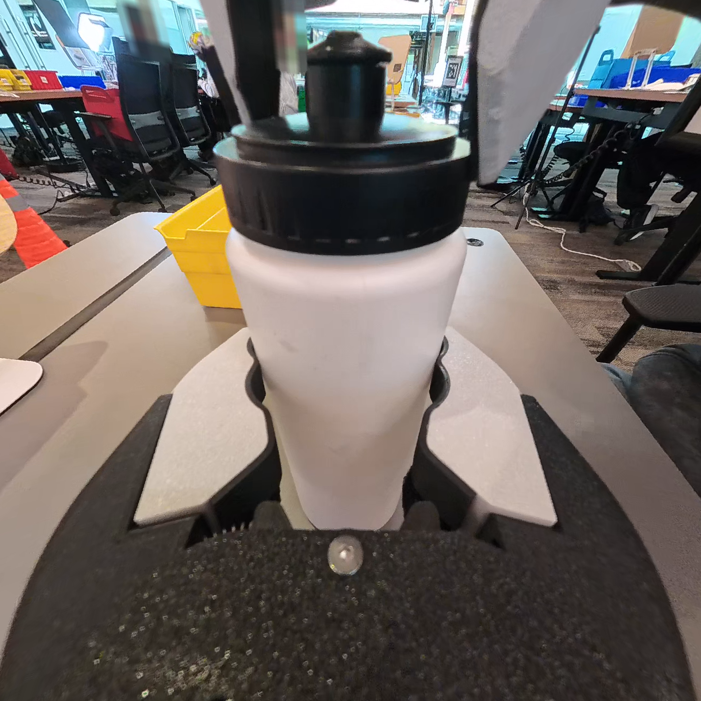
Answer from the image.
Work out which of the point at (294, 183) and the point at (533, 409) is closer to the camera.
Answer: The point at (294, 183).
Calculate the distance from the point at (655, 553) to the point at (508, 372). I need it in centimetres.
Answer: 15.8cm.
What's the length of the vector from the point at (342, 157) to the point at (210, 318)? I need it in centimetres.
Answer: 34.6cm.
